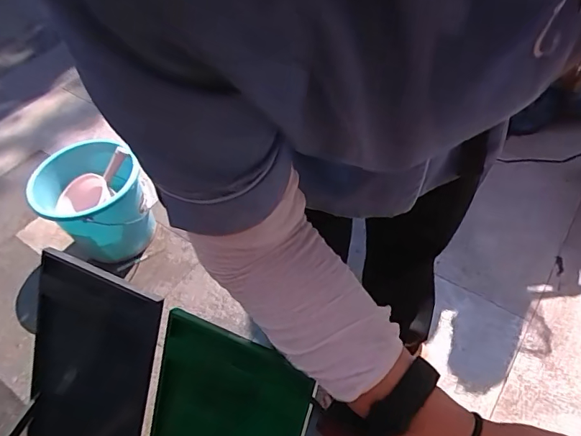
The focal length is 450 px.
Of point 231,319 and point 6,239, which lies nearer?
point 231,319

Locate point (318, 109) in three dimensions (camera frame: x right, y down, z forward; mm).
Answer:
(17, -65, 266)

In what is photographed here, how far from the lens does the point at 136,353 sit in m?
1.16

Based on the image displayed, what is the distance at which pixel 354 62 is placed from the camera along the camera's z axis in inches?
9.17

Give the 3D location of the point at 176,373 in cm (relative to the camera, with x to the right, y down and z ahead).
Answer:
(-19.8, 27.2, 79.2)

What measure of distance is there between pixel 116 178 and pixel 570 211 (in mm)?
1374

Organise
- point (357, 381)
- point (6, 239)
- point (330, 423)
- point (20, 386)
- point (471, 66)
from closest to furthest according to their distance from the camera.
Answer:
point (471, 66), point (357, 381), point (330, 423), point (20, 386), point (6, 239)

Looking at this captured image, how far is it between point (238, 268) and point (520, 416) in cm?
99.4

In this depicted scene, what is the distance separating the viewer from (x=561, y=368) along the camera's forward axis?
1.08 metres

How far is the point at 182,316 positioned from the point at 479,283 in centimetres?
78.8

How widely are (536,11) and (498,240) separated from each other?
1166mm

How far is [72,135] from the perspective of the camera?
179.8 cm

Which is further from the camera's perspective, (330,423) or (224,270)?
(330,423)

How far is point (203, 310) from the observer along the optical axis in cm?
126.4

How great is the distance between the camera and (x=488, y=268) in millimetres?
1190

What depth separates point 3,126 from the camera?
6.129ft

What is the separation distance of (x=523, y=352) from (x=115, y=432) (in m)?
1.06

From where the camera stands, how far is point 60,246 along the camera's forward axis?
144.4cm

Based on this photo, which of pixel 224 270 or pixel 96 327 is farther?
pixel 96 327

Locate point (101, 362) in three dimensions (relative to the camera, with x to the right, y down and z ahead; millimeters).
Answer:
(-444, 342, 1083)

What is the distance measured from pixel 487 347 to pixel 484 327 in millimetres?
54

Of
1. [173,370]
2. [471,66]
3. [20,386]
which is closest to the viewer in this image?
[471,66]

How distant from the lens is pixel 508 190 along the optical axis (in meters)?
1.34
